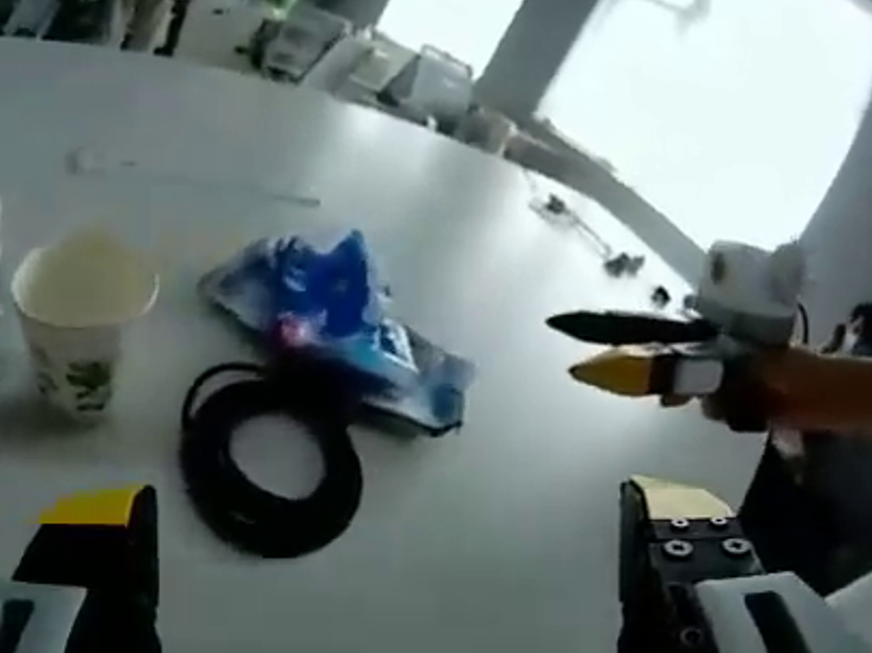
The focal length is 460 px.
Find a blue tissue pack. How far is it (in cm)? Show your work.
Position in the image: (315, 302)
Endpoints: (251, 246), (465, 387)
Size in the image = √((465 - 251)² + (387 - 246)²) = 256 px
True size ≈ 20.5 cm
Distance = focal length · true size / size in the image = 460 · 20.5 / 256 = 36.8 cm
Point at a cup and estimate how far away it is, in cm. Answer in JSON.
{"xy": [80, 292], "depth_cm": 20.3}
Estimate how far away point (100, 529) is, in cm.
7.5
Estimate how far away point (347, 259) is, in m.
0.372
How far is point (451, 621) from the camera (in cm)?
20.6
